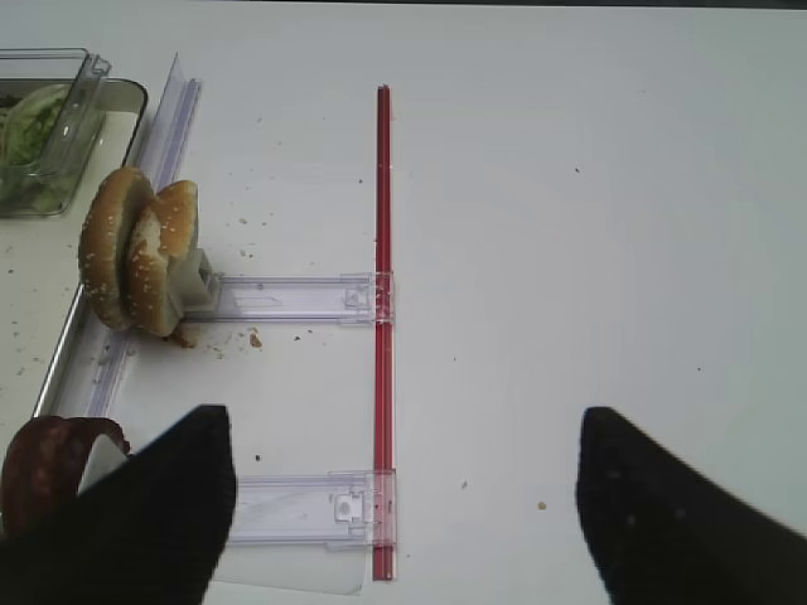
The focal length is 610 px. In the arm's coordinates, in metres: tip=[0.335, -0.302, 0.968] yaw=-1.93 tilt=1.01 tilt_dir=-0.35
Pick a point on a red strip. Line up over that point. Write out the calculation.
Red strip: pixel (382, 555)
Spot straight below the gripper: below the picture
Error right in the picture: about -0.013 m
Error up in the picture: about 0.030 m
Picture right, in the arm's axes = (cos(yaw), sin(yaw)) = (cos(-1.93), sin(-1.93)) = (-0.352, -0.936)
Picture up, in the arm's axes = (-sin(yaw), cos(yaw)) = (0.936, -0.352)
Move = error right * picture right + error up * picture up = -0.013 * (-0.352, -0.936) + 0.030 * (0.936, -0.352) = (0.033, 0.002) m
New position = tip + move = (0.335, -0.302) + (0.033, 0.002) = (0.368, -0.300) m
Length of the move = sqrt(0.033^2 + 0.002^2) = 0.033 m
Lined up already (within 0.02 m)? 0.033 >= 0.02, so no
